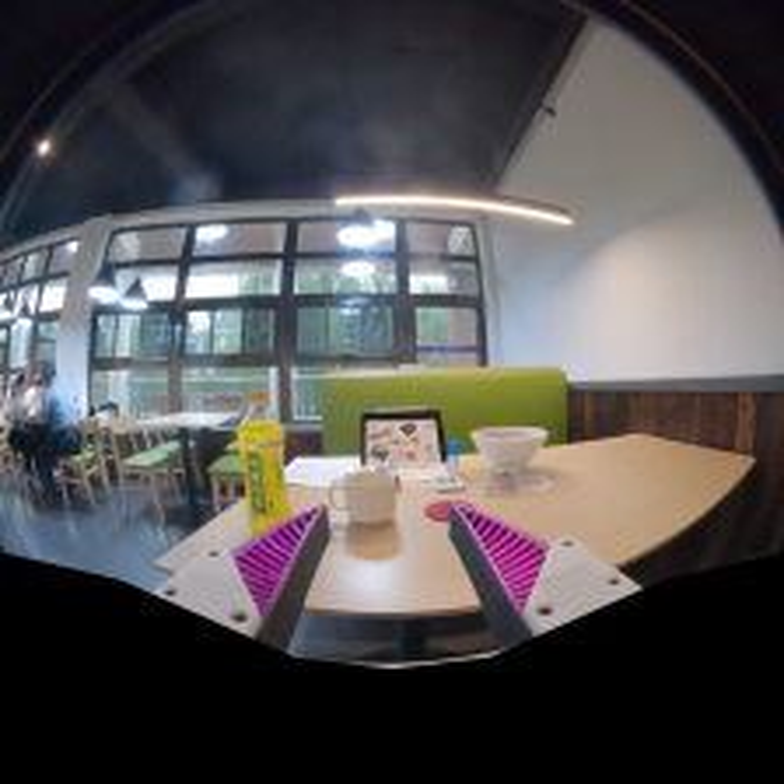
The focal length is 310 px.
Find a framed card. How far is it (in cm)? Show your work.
Position in the image: (404, 442)
Edges: (362, 439), (442, 439)
Size in pixels = 442 - 362 = 80 px
Physical size ~ 24.4 cm
Distance from the camera = focal length * physical size / size in pixels = 310 * 24.4 / 80 = 94.5 cm
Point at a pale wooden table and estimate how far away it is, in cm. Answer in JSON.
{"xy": [386, 579], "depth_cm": 30.5}
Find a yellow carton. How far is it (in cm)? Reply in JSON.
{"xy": [264, 470], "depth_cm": 38.8}
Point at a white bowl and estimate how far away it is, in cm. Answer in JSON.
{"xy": [512, 449], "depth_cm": 65.9}
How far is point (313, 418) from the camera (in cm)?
340.0
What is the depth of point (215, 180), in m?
2.310
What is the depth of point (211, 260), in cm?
295.0
